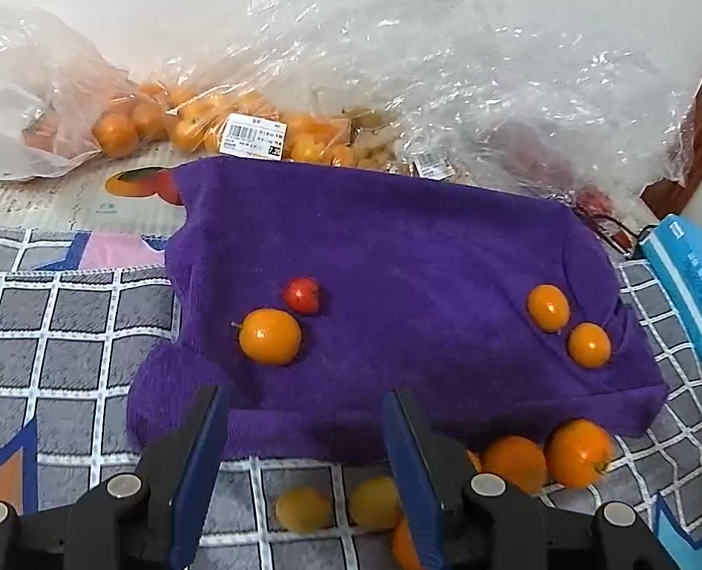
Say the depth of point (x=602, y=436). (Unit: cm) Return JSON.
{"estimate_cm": 23.7}

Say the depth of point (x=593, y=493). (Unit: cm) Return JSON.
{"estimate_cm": 24.9}

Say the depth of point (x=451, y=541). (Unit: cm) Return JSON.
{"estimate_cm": 7.0}

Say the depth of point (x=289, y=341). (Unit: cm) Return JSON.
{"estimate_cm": 24.1}

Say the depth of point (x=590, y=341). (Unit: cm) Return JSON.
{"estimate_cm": 30.1}

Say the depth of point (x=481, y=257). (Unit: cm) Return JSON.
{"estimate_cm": 36.6}

